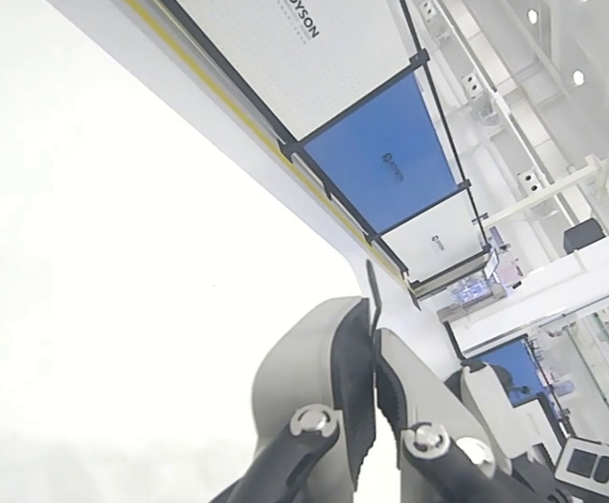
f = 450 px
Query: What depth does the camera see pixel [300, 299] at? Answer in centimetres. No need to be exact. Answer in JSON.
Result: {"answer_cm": 55}
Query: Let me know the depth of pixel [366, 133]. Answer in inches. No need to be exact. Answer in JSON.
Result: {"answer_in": 100}
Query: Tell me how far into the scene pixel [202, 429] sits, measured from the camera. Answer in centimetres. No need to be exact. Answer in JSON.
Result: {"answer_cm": 29}
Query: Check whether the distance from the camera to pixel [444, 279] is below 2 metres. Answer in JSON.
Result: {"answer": false}
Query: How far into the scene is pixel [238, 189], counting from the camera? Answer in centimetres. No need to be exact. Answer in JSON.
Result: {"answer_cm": 54}
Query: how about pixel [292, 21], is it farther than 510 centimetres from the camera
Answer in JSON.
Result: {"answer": false}
